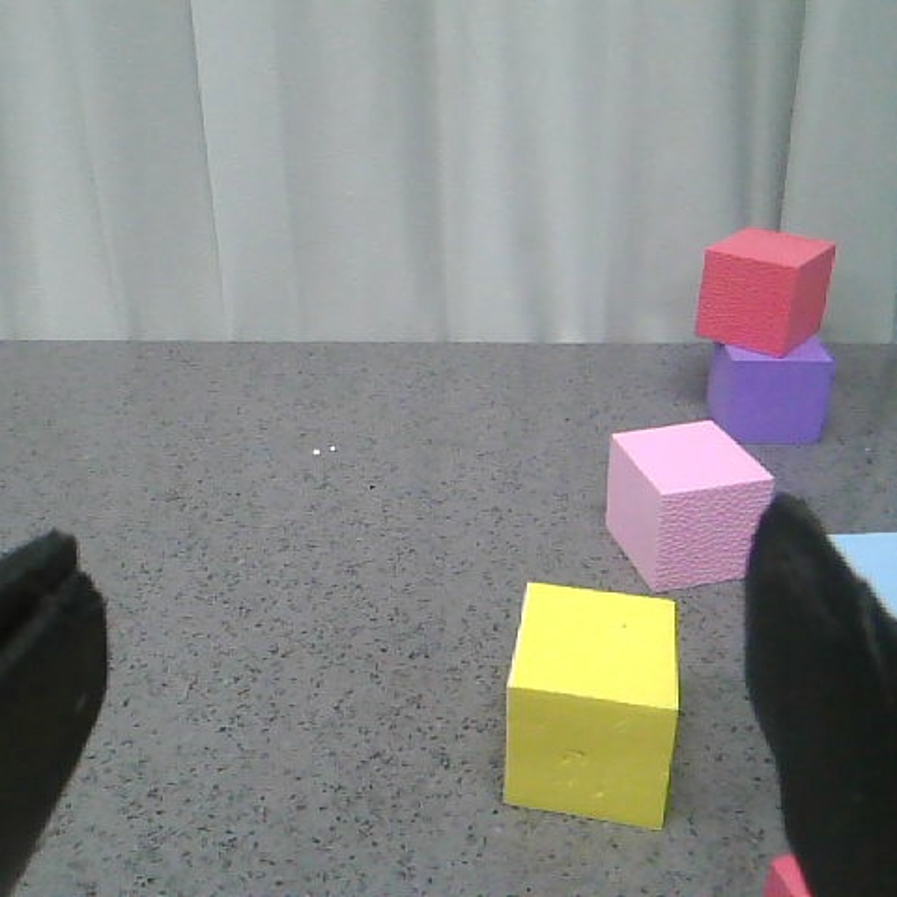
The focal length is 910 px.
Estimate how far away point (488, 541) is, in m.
0.506
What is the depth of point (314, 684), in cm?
41.3
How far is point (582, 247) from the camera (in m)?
0.716
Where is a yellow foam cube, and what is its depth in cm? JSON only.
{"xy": [593, 677], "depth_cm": 32.9}
